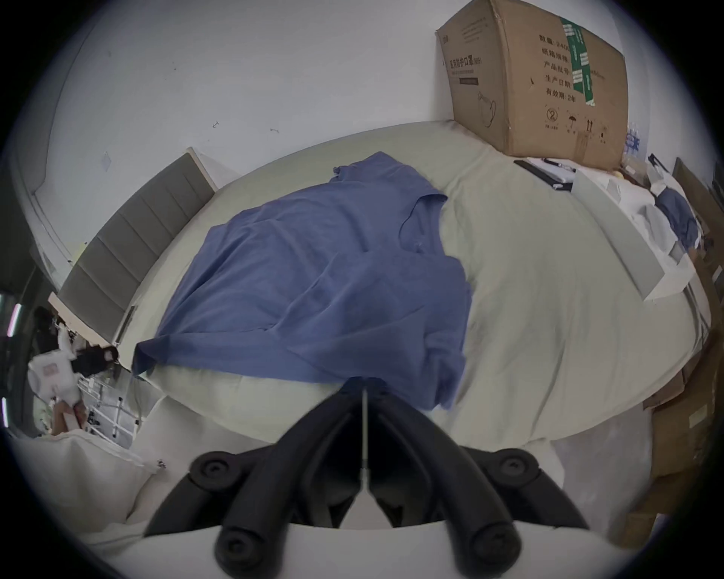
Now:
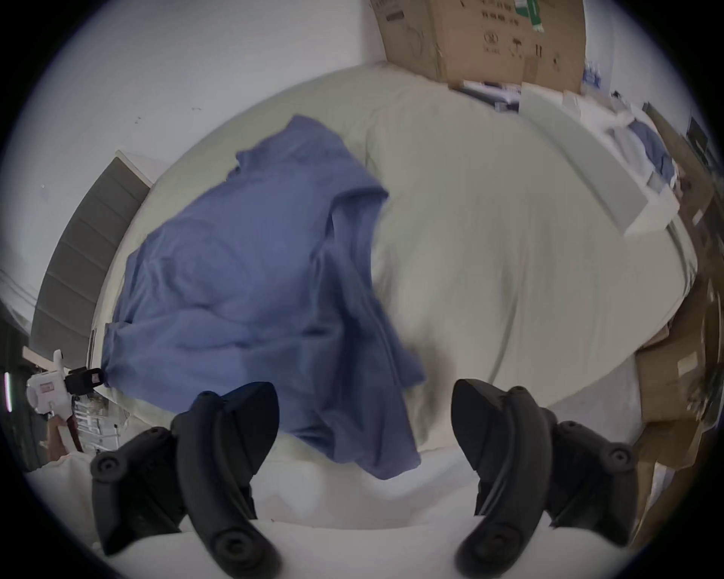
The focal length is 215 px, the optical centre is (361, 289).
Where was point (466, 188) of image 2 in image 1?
[533, 259]
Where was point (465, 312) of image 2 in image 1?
[530, 350]
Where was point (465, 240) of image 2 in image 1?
[532, 299]
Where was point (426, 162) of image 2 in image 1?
[504, 233]
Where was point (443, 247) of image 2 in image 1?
[518, 303]
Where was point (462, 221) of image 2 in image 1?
[530, 285]
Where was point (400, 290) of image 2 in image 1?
[489, 330]
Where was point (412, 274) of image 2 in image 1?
[497, 320]
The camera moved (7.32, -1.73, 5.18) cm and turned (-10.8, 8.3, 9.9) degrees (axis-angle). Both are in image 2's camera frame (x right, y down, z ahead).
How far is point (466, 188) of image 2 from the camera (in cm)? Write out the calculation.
In image 1: (533, 259)
Lens distortion: too large to triangulate
Depth by eye ~ 18.1 cm
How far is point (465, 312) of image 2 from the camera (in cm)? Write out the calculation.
In image 1: (530, 350)
Lens distortion: too large to triangulate
Depth by eye ~ 14.1 cm
